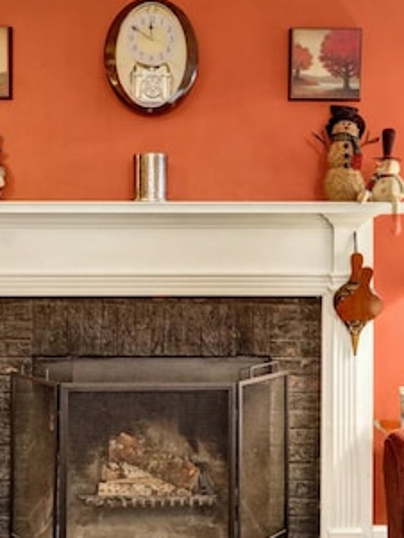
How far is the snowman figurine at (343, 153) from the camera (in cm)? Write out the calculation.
Edges: (346, 105), (345, 201)
True size ≈ 36.4 cm
Size in pixels = √((346 − 345)² + (201 − 105)²) = 96 px
Focal length ≈ 640 px
Depth = focal length × true size / size in pixels = 640 × 36.4 / 96 = 242.7 cm
